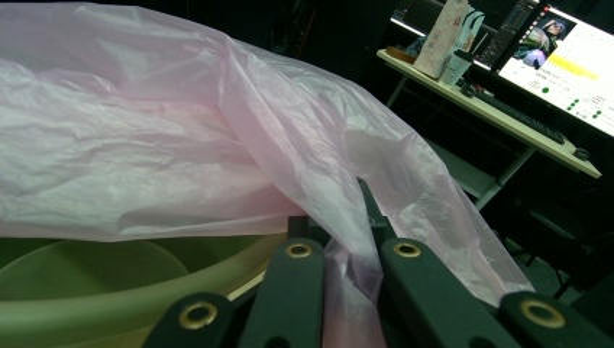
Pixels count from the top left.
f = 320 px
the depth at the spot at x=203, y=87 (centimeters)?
About 14.5cm from the camera.

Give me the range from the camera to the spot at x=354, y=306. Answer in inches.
About 2.8in from the camera.

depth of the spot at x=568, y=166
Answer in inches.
It's 48.3in away.

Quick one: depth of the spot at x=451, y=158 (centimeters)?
I'd estimate 183.2cm.

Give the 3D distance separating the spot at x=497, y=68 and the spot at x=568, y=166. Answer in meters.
Approximately 0.600m.

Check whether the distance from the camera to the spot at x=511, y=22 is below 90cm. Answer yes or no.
no

